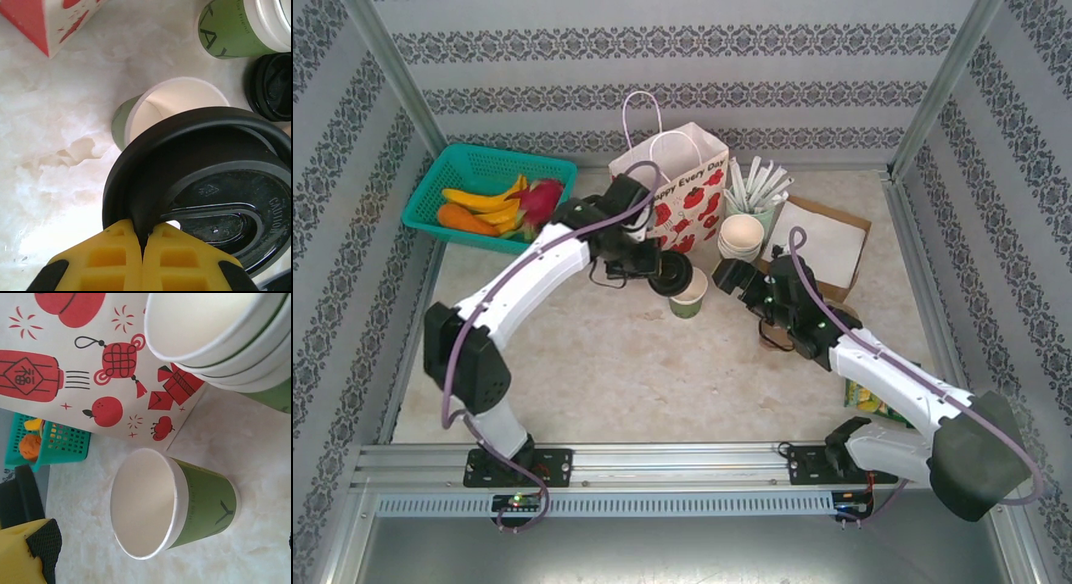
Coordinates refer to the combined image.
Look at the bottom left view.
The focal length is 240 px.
How far forward of the tool tip is the cup at pixel (175, 504), along the tool axis, in m? A rough figure will do.
Answer: 0.06
Is the cup at pixel (175, 504) within 0.02 m of the gripper's line of approach? Yes or no?
Answer: no
